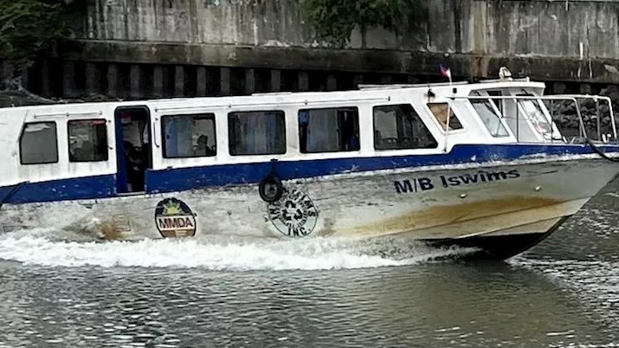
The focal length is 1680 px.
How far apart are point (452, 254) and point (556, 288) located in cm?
204

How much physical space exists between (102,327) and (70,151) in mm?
4611

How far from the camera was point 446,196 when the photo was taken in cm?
2563

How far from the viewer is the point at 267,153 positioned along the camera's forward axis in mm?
26317

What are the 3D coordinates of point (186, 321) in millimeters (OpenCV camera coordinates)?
(-1734, 2082, 23727)

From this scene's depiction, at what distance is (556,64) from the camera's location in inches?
1718

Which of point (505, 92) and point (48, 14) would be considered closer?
point (505, 92)

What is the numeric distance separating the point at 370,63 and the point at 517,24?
14.6 feet

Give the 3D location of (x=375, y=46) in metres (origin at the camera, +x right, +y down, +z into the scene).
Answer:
(1.84, -3.58, 46.98)

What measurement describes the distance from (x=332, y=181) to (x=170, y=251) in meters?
3.02

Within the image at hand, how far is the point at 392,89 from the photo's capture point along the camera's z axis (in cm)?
2587

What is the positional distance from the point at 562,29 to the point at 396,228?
18931 mm

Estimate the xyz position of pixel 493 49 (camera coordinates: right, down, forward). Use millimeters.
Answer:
(4946, -3332, 44957)

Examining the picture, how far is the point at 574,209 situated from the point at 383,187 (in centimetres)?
294

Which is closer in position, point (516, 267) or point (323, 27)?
point (516, 267)

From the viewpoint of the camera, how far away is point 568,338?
2270cm

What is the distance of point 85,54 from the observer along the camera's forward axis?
171 ft

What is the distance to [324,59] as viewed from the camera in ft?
155

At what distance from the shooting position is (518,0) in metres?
44.5

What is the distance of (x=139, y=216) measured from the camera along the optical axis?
89.2ft
